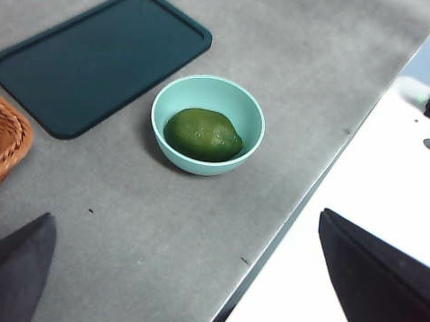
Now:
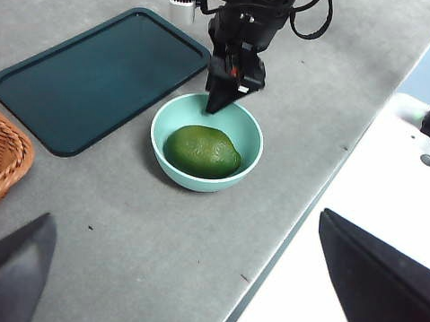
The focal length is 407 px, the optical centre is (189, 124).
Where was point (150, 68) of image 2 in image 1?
[150, 50]
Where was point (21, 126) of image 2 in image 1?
[19, 107]
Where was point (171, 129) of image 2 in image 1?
[172, 112]
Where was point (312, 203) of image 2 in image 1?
[313, 187]
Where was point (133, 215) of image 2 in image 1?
[133, 198]
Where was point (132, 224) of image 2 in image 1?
[132, 207]
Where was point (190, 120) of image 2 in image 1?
[191, 103]
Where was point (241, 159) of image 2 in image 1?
[243, 142]
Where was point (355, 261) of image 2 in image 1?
on the gripper
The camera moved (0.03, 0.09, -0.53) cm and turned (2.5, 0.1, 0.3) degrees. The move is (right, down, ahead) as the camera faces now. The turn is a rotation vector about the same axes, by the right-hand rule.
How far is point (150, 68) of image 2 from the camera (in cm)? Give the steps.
Same point in image 1: (150, 50)
Lens distortion: small
Without the rotation = (150, 50) rotated by (-2.5, -0.1, -0.3) degrees = (149, 68)
Disparity in x = 149 − 150 = -1 px, too small to triangulate
Depth ≈ 56.3 cm
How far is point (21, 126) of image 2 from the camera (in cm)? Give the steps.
Same point in image 1: (19, 107)
Lens distortion: small
Without the rotation = (19, 107) rotated by (-2.5, -0.1, -0.3) degrees = (18, 126)
Disparity in x = 18 − 21 = -3 px, too small to triangulate
Depth ≈ 48.0 cm
